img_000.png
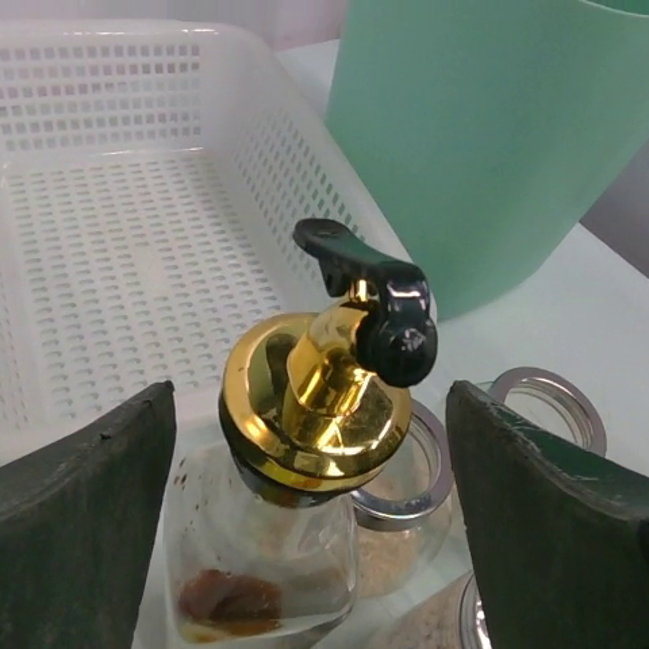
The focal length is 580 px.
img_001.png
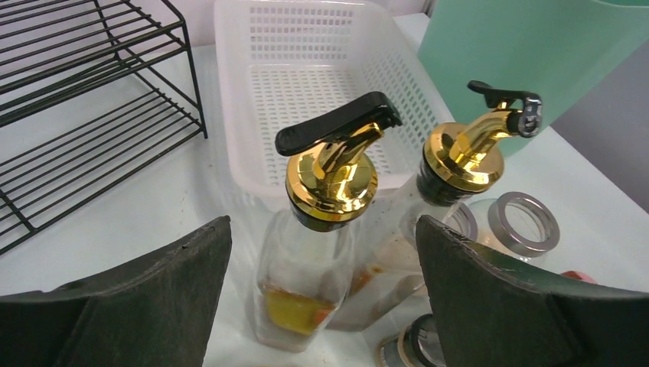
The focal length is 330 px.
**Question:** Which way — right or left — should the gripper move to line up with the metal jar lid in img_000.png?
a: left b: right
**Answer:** b

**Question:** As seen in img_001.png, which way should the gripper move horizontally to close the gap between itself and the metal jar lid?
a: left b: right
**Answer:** b

